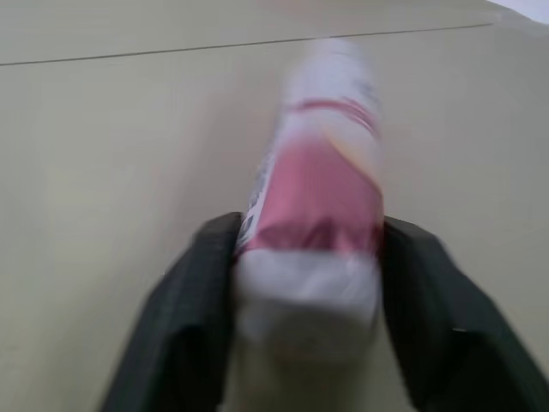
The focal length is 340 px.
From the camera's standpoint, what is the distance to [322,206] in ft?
0.240

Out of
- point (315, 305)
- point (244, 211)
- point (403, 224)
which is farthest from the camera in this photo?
point (244, 211)

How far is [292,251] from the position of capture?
0.225 feet

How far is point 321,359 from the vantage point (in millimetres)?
75

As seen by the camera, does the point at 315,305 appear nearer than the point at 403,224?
Yes

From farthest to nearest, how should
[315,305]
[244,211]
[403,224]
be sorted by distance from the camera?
[244,211] → [403,224] → [315,305]

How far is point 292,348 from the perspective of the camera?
7.4 centimetres

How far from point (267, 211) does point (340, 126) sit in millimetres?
40

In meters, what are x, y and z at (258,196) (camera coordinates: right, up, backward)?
(-0.003, 0.002, -0.084)

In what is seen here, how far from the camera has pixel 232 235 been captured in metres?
0.080

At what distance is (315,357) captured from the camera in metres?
0.075

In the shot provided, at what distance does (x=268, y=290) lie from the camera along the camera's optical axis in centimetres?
6.7

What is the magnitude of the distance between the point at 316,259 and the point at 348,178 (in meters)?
0.024

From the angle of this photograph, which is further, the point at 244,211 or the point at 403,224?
the point at 244,211

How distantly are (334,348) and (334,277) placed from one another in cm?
1.8

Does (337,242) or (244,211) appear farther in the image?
(244,211)

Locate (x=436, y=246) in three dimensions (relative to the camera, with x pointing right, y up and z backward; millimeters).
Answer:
(37, -9, -74)

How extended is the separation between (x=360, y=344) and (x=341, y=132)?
0.057 m

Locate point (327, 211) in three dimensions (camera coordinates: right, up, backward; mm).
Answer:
(12, -1, -73)

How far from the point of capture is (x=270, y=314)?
68 mm

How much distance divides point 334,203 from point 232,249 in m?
0.025

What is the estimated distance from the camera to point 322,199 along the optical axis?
0.244ft

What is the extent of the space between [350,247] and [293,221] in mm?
13
